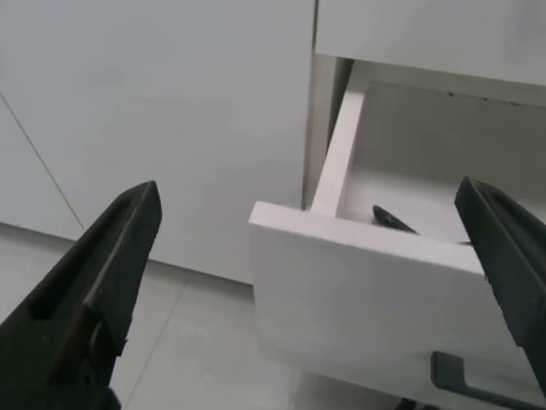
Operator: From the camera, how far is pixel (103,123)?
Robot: 0.495 meters
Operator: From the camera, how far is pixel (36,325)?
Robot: 0.076 meters
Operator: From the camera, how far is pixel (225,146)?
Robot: 0.469 meters
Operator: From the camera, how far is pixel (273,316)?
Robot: 0.305 meters
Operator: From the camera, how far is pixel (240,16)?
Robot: 0.349 meters
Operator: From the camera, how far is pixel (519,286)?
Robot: 0.092 meters
